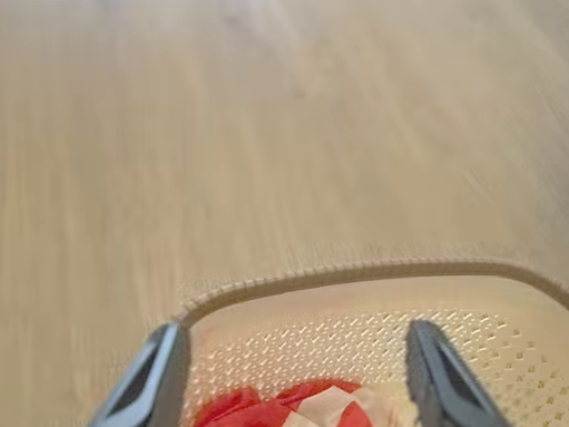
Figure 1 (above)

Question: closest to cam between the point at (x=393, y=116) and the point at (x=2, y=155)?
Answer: point at (x=2, y=155)

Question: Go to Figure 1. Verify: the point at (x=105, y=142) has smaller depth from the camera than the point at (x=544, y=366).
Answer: nope

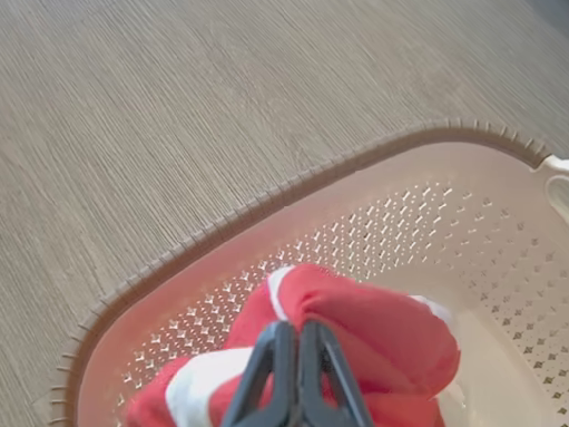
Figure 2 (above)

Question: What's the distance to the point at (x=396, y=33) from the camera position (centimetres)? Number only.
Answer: 54.2

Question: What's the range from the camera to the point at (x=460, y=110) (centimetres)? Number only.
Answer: 49.9

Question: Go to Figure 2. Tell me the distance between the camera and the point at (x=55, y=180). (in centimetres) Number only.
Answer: 49.8

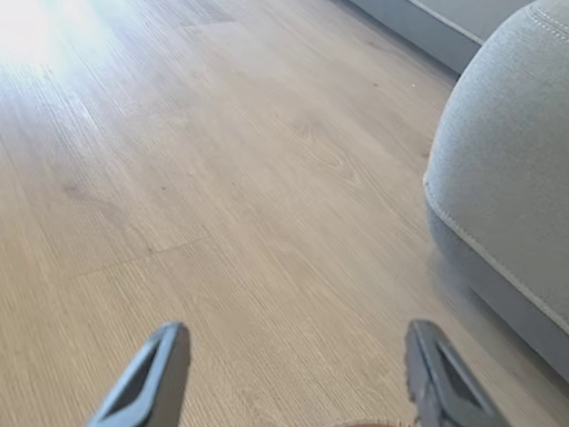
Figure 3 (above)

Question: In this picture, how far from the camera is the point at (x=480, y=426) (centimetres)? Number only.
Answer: 7.4

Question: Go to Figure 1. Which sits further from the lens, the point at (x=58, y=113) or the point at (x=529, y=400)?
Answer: point at (x=58, y=113)

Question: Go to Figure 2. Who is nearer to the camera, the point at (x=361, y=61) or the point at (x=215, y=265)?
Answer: point at (x=215, y=265)

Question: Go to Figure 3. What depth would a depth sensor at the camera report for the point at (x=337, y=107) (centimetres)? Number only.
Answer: 101.0

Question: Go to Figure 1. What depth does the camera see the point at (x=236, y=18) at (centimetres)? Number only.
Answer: 79.3

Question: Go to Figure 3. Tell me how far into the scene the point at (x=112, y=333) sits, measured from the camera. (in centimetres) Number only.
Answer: 59.6

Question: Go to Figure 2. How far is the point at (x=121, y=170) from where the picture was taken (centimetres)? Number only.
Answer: 49.7

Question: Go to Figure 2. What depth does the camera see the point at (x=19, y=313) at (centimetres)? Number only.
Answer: 44.7

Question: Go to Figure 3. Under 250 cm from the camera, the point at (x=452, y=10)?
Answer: yep

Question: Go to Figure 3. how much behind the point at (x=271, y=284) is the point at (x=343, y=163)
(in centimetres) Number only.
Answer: 21.0

